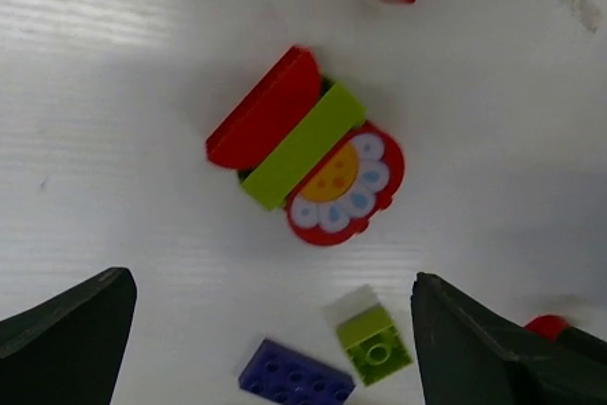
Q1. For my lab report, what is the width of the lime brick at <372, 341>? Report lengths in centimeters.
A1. It's about 3.0 cm across.

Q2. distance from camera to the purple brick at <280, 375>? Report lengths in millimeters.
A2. The camera is 306 mm from the purple brick at <280, 375>.

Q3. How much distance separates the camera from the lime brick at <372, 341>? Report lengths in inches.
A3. 11.7 in from the camera.

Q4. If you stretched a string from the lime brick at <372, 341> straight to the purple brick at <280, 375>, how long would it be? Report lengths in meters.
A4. Straight line: 0.056 m.

